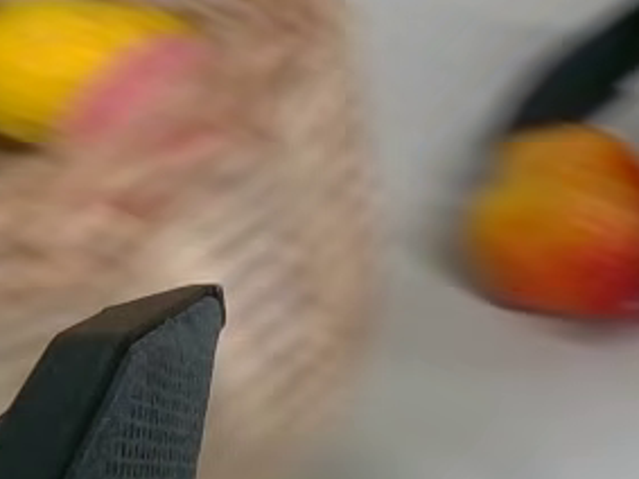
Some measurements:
Give me the range from the camera to the basket wall near (217,161). Answer in cm. Answer: about 14.7 centimetres
How far are the basket wall near (217,161) and pixel (190,335) from each other (cm)? Answer: about 5.6 centimetres
Where along the depth axis is pixel (147,380), counting from the camera (cm)? Answer: about 8.2 centimetres
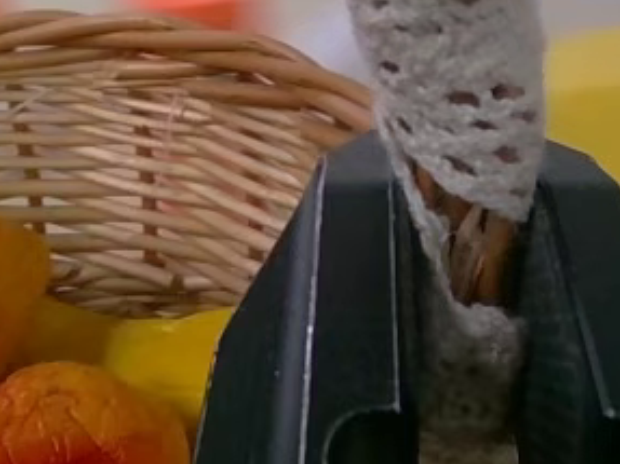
Give me the range from the camera to pixel (517,260). Answer in cm. Answer: about 7.1 centimetres
How far are pixel (143,367) and pixel (452,378) from each other (cm)? Answer: about 14.5 centimetres
Where along the depth axis is pixel (428,311), counting from the camera (cm)? Answer: about 7.1 centimetres
